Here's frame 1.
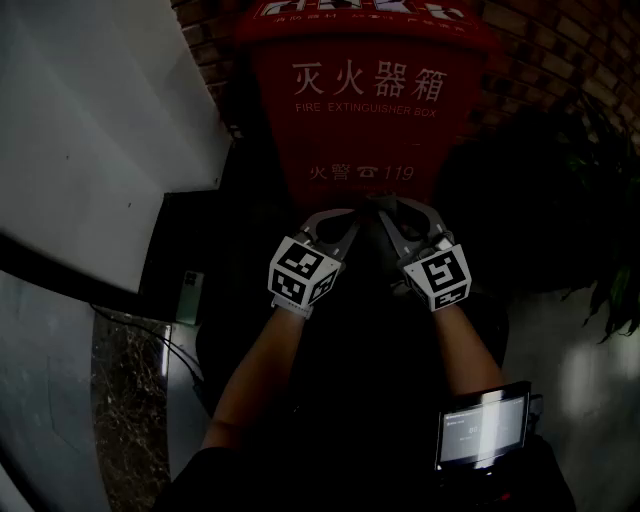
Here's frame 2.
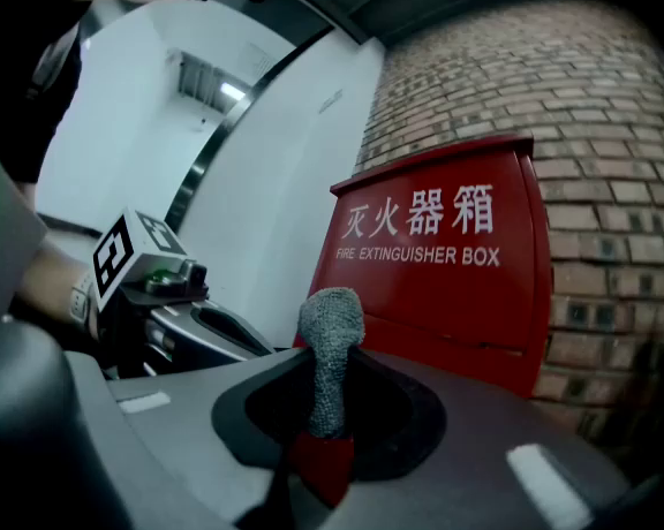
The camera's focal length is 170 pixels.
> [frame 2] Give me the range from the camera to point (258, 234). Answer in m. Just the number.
0.605
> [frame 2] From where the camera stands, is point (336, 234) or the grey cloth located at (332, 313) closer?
grey cloth located at (332, 313)
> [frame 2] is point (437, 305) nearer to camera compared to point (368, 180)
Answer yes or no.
yes
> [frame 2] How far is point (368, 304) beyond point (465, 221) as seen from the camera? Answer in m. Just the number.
0.065
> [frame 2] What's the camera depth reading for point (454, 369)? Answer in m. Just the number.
0.133
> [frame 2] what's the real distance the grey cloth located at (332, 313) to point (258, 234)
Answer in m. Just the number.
0.587
